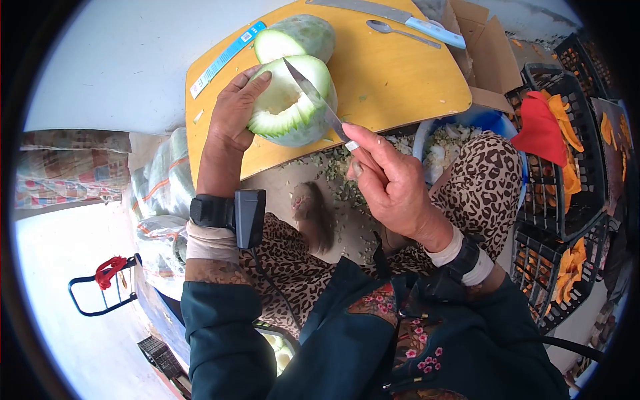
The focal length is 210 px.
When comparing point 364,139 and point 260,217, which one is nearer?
point 364,139

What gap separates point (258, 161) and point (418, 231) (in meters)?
0.292

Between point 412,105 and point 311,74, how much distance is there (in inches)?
6.80

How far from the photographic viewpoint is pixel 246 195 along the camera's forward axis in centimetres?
21.5

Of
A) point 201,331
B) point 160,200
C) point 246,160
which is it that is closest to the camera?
point 201,331

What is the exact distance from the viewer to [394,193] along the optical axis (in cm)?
19.0

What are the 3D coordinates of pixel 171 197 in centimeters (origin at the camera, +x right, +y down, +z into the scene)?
(-51.1, -2.8, 52.8)

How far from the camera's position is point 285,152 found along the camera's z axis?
1.123ft

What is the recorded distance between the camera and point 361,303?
0.221m

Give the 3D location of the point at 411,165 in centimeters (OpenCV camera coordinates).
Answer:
(7.6, -3.7, 17.4)

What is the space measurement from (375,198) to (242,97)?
0.623ft

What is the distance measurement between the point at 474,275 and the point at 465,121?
0.489 m

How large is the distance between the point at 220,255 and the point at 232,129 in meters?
0.148

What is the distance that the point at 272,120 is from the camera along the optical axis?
216mm

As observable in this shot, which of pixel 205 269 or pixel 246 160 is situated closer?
pixel 205 269

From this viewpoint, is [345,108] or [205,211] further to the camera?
[345,108]

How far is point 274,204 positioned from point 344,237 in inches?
10.46

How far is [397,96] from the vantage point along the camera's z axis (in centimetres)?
28.6

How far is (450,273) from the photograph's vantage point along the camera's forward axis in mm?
215

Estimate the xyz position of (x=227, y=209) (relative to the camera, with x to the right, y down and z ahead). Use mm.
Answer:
(-119, 4, 222)

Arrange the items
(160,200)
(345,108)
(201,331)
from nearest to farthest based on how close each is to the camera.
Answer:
(201,331) → (345,108) → (160,200)

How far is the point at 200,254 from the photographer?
0.199 m

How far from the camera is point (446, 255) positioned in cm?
21.1
